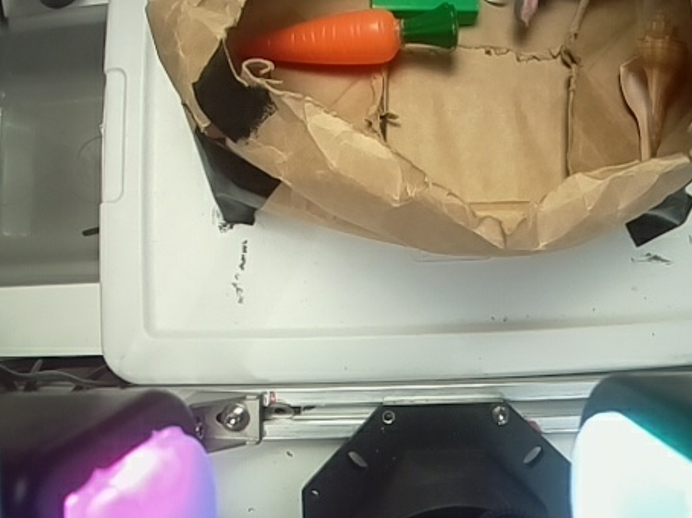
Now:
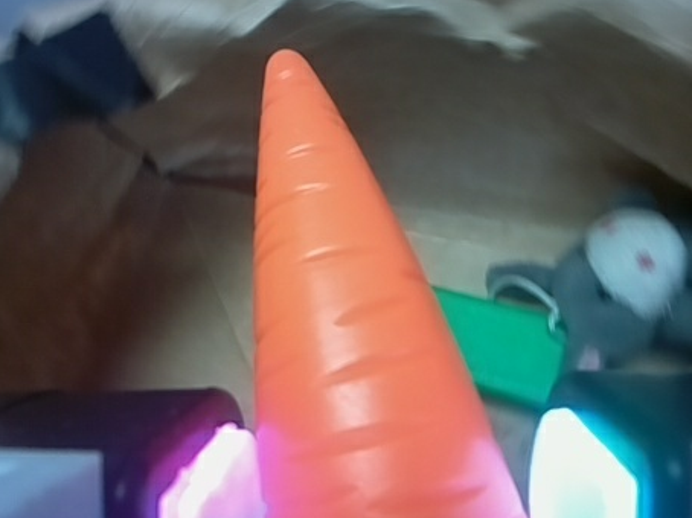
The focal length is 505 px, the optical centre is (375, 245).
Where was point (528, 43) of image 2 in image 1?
out of view
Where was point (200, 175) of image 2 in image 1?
out of view
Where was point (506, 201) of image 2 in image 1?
out of view
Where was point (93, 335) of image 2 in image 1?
hidden
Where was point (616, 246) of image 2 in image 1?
out of view
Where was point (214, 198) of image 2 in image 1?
out of view
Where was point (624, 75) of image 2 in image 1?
out of view
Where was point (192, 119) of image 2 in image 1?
out of view
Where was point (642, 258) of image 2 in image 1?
out of view
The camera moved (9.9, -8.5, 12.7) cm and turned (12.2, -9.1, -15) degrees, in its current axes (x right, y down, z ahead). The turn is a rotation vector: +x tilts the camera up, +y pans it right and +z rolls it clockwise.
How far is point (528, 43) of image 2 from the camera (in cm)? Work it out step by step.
Same point in image 1: out of view, so can't triangulate
Depth by eye ≈ 11.2 cm
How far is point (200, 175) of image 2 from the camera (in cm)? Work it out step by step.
Same point in image 1: out of view, so can't triangulate
Depth by eye ≈ 21.4 cm
